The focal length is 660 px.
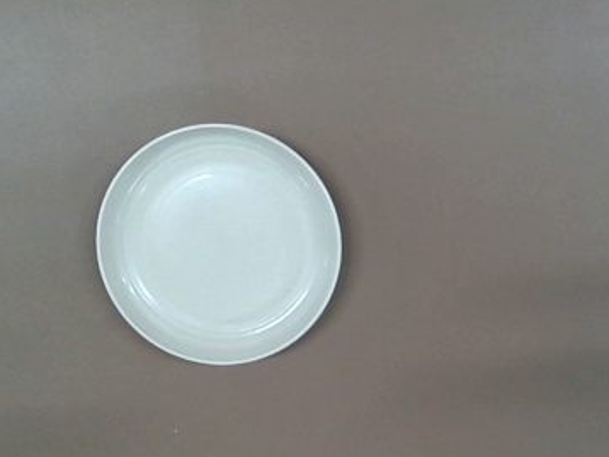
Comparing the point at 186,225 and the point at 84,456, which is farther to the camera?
the point at 84,456

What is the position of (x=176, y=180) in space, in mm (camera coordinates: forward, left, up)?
(550, 105, 38)

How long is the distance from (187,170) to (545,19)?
0.31m

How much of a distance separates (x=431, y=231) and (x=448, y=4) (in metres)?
0.18

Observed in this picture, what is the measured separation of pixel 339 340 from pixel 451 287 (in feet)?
0.35

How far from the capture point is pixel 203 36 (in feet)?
1.78

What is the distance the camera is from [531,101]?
0.54 meters

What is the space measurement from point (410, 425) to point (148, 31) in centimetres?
40.1

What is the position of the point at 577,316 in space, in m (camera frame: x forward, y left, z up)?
(0.560, -0.238, -0.077)

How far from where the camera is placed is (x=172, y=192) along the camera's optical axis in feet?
1.81

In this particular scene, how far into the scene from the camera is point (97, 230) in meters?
0.54

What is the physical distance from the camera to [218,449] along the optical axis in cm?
58.8

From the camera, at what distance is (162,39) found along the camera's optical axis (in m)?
0.54

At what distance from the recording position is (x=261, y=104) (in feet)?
1.80

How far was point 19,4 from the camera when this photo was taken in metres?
0.55

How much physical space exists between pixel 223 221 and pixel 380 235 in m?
0.13

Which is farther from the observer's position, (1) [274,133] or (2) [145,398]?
(2) [145,398]

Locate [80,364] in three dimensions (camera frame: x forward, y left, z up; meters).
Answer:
(0.583, 0.199, -0.121)

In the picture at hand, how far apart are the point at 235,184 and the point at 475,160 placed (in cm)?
19.9

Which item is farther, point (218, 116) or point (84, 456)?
point (84, 456)

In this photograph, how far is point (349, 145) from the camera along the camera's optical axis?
1.800 ft
